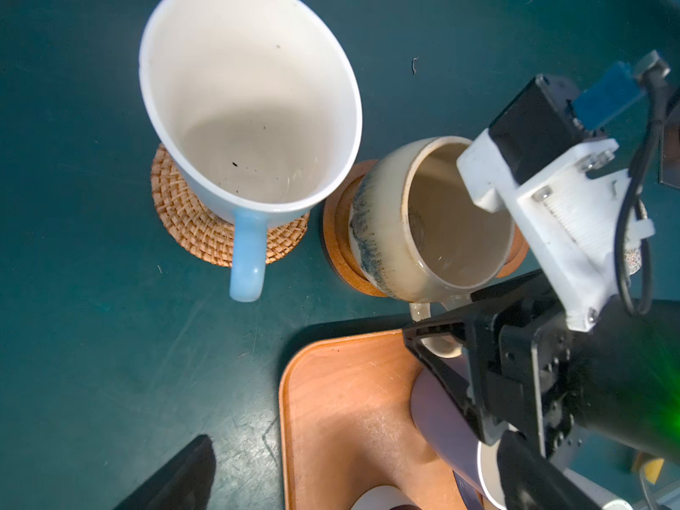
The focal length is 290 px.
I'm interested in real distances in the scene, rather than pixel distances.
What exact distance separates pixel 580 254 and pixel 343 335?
17.0 cm

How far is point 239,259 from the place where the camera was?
4.55 inches

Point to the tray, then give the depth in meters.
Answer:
(341, 398), 0.232 meters

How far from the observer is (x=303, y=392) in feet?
0.728

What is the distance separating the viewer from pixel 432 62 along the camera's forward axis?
0.885 feet

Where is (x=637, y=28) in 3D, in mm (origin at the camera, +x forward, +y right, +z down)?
(382, 414, -295)

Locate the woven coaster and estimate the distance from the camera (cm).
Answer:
[181,220], 19.7 cm

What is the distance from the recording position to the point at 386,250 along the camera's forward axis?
0.157 metres

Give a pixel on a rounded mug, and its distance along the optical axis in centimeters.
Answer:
[375, 246], 16.3 centimeters

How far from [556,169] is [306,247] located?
16.6 centimetres

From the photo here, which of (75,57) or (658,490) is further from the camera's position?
(658,490)

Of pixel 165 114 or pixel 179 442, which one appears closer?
pixel 165 114

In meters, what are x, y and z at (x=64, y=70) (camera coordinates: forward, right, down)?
(0.185, -0.164, -0.103)

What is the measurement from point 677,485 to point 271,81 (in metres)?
0.749

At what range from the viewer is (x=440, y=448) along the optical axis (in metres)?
0.208

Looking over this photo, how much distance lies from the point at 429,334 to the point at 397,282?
37 millimetres

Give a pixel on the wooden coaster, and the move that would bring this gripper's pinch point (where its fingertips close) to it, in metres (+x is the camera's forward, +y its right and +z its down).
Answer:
(333,239), offset (0.131, -0.010, -0.064)

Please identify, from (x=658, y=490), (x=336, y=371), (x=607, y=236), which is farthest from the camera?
(x=658, y=490)

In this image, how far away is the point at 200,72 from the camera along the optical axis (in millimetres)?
128

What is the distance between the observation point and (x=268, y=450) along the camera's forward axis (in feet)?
0.705

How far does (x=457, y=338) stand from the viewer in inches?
5.78
